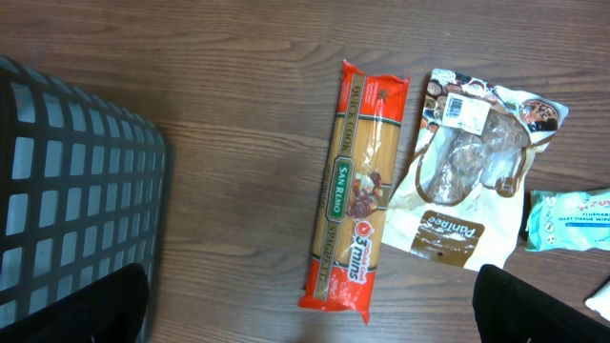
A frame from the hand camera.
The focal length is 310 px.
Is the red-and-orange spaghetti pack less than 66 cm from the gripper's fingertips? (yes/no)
Yes.

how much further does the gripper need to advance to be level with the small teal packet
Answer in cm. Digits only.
22.4

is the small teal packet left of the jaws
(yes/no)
No.

